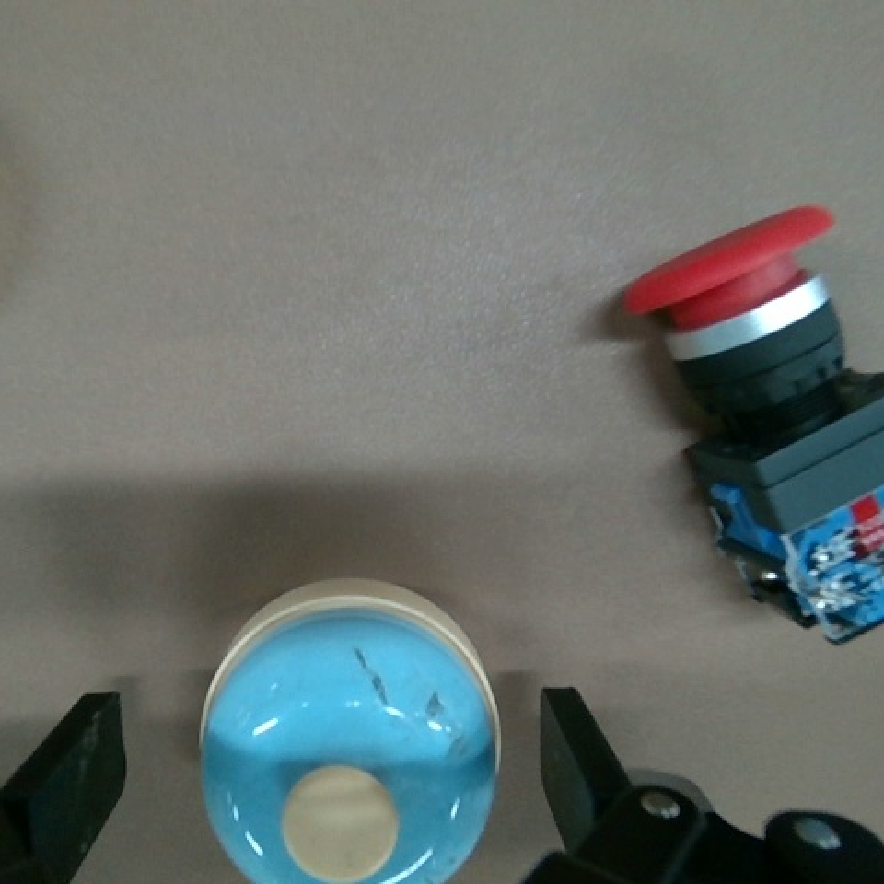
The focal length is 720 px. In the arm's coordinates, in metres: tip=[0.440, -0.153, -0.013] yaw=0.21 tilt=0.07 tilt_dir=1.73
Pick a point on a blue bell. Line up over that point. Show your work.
Blue bell: pixel (350, 746)
Going straight down, the gripper lands at: (330, 704)
Gap right in the picture ≈ 0.006 m
Gap up in the picture ≈ 0.008 m (as if seen from straight overhead; perspective puts the point's pixel below the landing spot)
Picture right, in the arm's axes = (cos(yaw), sin(yaw)) = (cos(0.21), sin(0.21)) = (0.978, 0.208)
Picture up, in the arm's axes = (-sin(yaw), cos(yaw)) = (-0.208, 0.978)
Move = gap right × picture right + gap up × picture up = 0.006 × (0.978, 0.208) + 0.008 × (-0.208, 0.978) = (0.004, 0.009) m
New position = tip + move = (0.440, -0.153) + (0.004, 0.009) = (0.444, -0.144) m
Length of the move = √(0.004² + 0.009²) = 0.010 m
Lined up already (within 0.02 m)? 0.010 < 0.02, so yes
